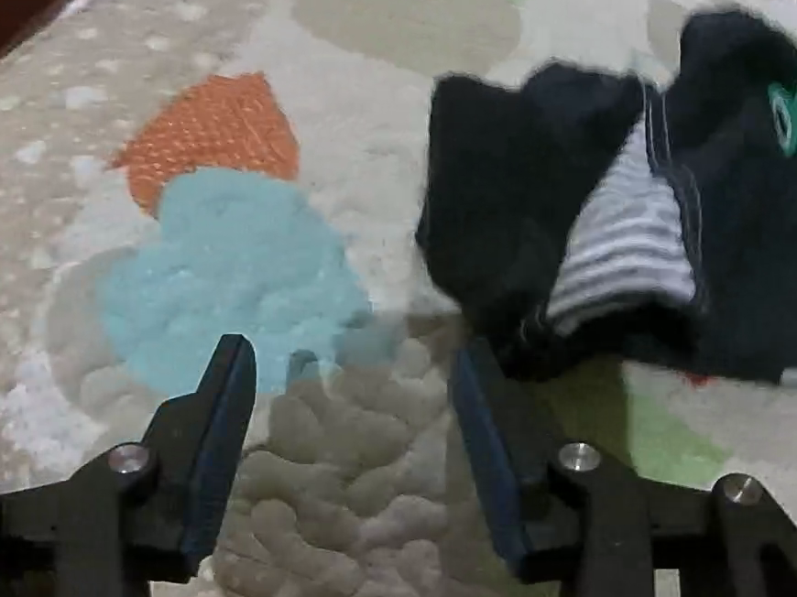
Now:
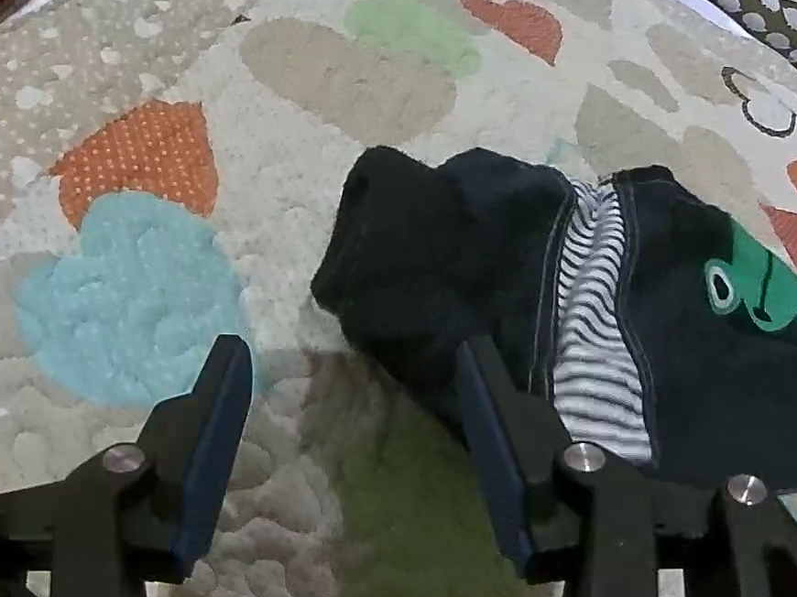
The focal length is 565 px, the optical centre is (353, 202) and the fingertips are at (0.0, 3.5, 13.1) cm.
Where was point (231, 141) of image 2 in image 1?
[302, 101]
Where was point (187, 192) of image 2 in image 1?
[266, 159]
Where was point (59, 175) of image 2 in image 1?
[125, 166]
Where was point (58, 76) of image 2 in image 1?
[106, 71]
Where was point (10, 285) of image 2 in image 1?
[90, 289]
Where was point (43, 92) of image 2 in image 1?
[93, 88]
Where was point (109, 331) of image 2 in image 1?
[205, 320]
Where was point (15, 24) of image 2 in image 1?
[50, 32]
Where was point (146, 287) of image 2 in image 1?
[238, 266]
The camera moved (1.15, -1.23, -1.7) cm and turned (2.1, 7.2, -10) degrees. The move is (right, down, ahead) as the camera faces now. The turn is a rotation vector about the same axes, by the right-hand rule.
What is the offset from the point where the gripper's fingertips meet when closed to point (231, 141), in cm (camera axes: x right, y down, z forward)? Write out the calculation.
Same point in image 1: (302, 101)
Lens distortion: small
Corrected for the turn = (302, 101) rotated by (-2.1, -7.2, 10) degrees = (247, 107)
Parallax in y = 107 - 141 = -34 px
Pixels from centre = 107 - 202 = -95 px
Depth = (focal length · move down - pixels from centre · move ahead) / parallax = (565 · (-1.23) - (-95) · (-1.7)) / (-34) = (-694.95 - 161.5) / (-34) = -856.45 / (-34) = 25.2 cm
Right of the camera ≈ -5.6 cm
Down from the camera ≈ -2.8 cm
Offset = (right, down, depth) - fingertips = (-5.6, -2.8, 25.2) - (0.0, 3.5, 13.1) = (-5.6, -6.3, 12.1) cm
Would closing now pinch that exact spot? no
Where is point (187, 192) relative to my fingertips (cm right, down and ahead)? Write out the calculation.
Same point in image 1: (266, 159)
Lens distortion: small
Corrected for the turn = (266, 159) rotated by (-2.1, -7.2, 10) degrees = (199, 158)
Parallax in y = 158 - 192 = -34 px
Pixels from centre = 158 - 202 = -44 px
Depth = (focal length · move down - pixels from centre · move ahead) / parallax = (565 · (-1.23) - (-44) · (-1.7)) / (-34) = (-694.95 - 74.8) / (-34) = -769.75 / (-34) = 22.6 cm
Right of the camera ≈ -6.9 cm
Down from the camera ≈ -0.4 cm
Offset = (right, down, depth) - fingertips = (-6.9, -0.4, 22.6) - (0.0, 3.5, 13.1) = (-6.9, -3.9, 9.5) cm
Would closing now pinch that exact spot? no
